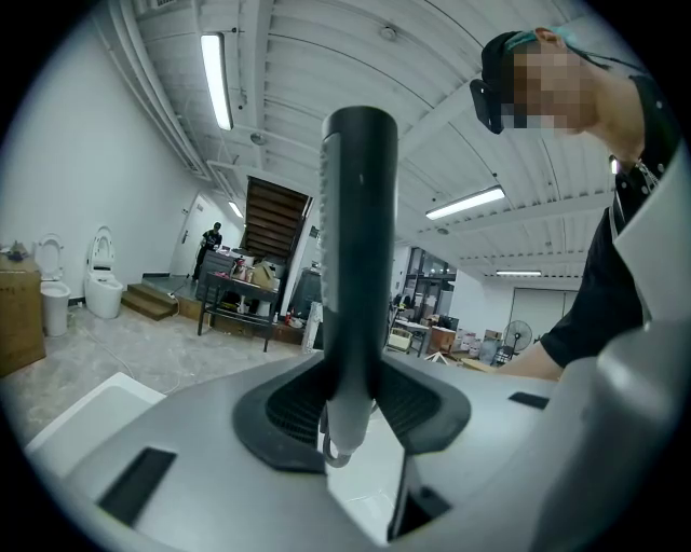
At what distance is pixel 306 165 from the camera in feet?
7.48

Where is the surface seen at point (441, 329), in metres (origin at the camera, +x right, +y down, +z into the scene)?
(2.468, 1.405, 3.745)

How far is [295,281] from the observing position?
122.64 inches

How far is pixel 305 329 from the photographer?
2615mm

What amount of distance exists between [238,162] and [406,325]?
4.51m

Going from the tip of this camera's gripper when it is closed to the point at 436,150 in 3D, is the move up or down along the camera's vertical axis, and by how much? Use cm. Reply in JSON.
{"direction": "up", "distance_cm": 145.6}

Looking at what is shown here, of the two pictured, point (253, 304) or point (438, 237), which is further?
point (438, 237)

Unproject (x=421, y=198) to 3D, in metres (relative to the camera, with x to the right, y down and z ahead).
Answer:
(1.235, -1.247, 2.362)

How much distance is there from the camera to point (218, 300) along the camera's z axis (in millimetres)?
2143

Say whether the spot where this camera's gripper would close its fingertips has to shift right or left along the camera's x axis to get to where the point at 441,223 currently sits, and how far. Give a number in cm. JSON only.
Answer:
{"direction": "right", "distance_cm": 188.5}

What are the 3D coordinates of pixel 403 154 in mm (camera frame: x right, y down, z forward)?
(628, -1321, 1480)

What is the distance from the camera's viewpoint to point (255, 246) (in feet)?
13.25

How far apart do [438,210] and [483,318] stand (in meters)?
4.95

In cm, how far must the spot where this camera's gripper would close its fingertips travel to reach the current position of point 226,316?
242.5

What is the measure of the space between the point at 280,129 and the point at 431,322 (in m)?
7.18

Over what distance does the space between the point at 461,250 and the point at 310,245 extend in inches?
153.47

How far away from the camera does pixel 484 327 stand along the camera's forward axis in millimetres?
4433

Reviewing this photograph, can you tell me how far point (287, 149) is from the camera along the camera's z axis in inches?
77.67

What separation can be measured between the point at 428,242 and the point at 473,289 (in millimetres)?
3392

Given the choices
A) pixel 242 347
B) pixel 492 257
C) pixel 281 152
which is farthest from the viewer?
pixel 492 257

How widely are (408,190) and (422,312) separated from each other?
6.01 meters

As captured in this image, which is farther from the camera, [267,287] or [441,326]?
[441,326]

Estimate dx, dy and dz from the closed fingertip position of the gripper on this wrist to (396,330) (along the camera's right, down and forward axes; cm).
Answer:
(94.2, 97.6, 275.2)

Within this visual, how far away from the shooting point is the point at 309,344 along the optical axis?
2.20 metres

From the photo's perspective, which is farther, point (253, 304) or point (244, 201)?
point (244, 201)

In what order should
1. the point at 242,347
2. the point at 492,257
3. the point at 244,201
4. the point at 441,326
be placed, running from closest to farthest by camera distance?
1. the point at 242,347
2. the point at 492,257
3. the point at 244,201
4. the point at 441,326

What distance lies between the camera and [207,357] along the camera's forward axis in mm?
1334
